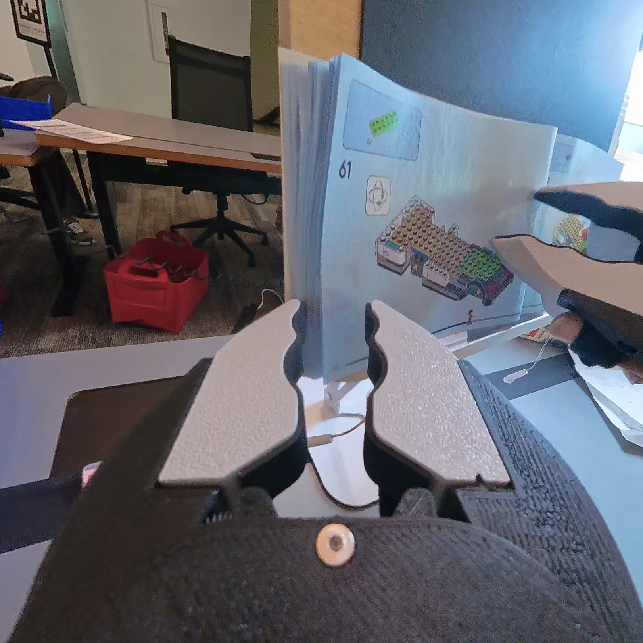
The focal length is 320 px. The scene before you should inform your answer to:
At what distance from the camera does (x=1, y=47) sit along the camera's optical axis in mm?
2880

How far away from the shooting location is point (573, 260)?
0.534ft

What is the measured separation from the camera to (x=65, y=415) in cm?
29.8

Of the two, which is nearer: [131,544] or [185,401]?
[131,544]

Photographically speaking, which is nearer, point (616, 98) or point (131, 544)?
point (131, 544)

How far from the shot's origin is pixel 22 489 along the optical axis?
245mm

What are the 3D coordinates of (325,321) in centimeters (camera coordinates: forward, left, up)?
(14.3, -0.2, 0.0)

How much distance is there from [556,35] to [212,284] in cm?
188.7

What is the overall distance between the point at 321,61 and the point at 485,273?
0.146 meters

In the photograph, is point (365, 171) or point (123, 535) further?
point (365, 171)

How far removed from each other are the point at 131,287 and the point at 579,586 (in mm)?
1563

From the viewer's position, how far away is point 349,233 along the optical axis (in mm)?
134

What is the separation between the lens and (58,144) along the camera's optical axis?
1.075m

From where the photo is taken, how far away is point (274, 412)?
0.077m

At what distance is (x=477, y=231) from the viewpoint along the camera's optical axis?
0.179m

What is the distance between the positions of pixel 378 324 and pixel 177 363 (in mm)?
321

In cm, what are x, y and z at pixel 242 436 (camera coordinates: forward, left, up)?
(7.2, 1.7, -2.6)

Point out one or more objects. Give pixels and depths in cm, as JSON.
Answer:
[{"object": "white stand", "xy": [492, 340], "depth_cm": 22.5}, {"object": "pale-blue paper instruction booklet", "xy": [430, 209], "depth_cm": 15.4}]
